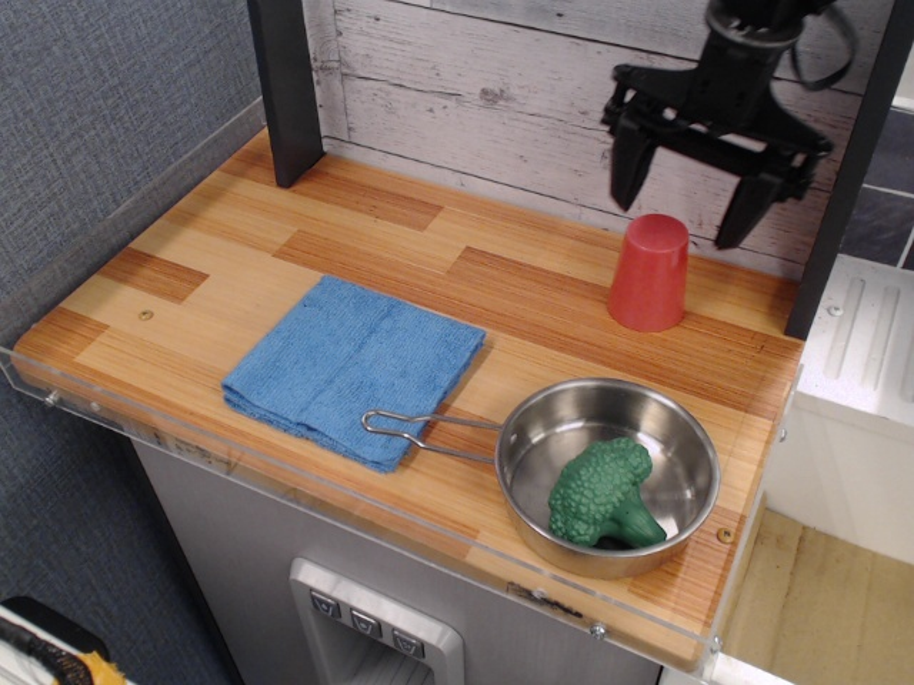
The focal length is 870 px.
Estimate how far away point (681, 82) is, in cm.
39.8
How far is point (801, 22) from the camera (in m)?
0.353
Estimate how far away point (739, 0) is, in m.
0.343
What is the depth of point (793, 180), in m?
0.391
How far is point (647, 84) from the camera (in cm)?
39.4
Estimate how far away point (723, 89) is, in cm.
37.0
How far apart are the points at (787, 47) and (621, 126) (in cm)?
8.2
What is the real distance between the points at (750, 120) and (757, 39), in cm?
4.8
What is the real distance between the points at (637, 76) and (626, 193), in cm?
5.8
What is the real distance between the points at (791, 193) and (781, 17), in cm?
8.7
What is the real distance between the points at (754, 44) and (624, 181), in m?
0.099
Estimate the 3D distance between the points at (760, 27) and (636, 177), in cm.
10.0
